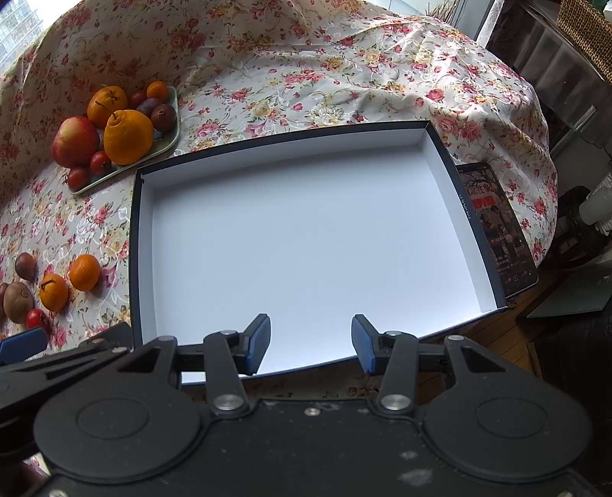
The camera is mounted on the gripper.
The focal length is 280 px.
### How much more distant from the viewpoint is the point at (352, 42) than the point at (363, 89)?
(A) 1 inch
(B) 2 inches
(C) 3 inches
(C)

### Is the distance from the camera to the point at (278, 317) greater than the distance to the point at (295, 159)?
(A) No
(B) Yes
(A)

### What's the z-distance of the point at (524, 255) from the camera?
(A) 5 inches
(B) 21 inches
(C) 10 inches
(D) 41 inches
(C)

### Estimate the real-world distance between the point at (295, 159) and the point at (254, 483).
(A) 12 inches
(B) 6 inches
(A)

